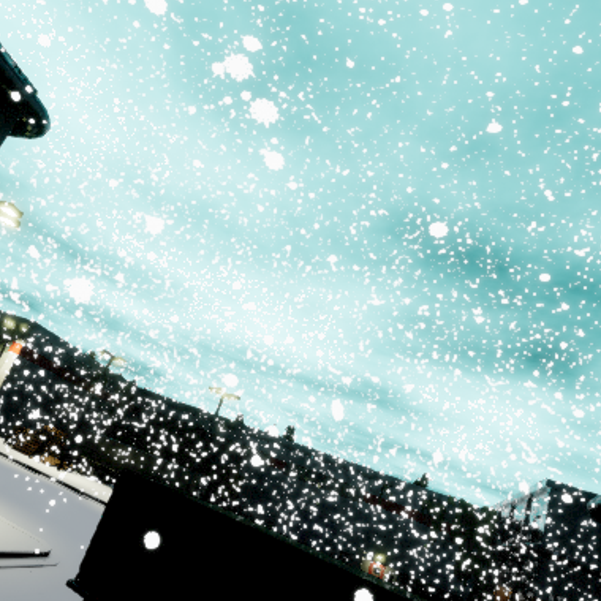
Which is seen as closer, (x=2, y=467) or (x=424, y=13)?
(x=424, y=13)

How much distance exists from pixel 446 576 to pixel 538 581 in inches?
313

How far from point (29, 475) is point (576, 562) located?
158ft

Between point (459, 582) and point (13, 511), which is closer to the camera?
point (13, 511)

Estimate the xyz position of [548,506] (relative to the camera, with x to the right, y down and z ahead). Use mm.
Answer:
(23447, 20129, 53476)

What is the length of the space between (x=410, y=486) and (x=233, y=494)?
64.0 feet

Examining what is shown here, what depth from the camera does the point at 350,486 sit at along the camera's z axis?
56.9 m

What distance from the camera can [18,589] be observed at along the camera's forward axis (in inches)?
458

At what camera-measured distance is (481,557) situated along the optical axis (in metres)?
52.2

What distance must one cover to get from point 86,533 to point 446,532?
42.3m

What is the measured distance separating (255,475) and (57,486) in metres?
30.2

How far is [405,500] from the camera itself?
55434 millimetres

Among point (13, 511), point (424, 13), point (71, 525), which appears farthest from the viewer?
point (71, 525)

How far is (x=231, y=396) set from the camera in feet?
124

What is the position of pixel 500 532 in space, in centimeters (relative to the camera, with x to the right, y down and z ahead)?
(2780, 3331, 7787)

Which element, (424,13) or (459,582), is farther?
(459,582)

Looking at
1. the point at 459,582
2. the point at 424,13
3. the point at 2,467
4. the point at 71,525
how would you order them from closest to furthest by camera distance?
the point at 424,13 → the point at 71,525 → the point at 2,467 → the point at 459,582

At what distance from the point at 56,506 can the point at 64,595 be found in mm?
13361

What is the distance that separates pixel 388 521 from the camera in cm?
5481

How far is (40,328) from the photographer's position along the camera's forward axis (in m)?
46.5

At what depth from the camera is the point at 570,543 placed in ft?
172

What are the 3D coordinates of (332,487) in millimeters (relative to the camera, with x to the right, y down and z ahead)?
(3009, 20662, 57016)

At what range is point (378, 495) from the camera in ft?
183
